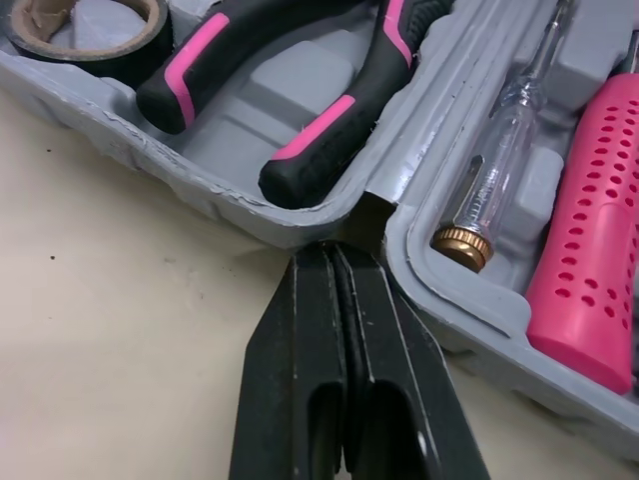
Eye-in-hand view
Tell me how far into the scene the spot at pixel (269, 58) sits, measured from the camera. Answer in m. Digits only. 0.114
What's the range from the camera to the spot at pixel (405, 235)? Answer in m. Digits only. 0.080
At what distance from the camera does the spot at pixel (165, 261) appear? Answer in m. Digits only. 0.102
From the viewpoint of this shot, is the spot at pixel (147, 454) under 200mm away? Yes
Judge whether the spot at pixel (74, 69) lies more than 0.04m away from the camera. Yes
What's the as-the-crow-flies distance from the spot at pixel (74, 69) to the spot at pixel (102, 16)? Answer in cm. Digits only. 2.7
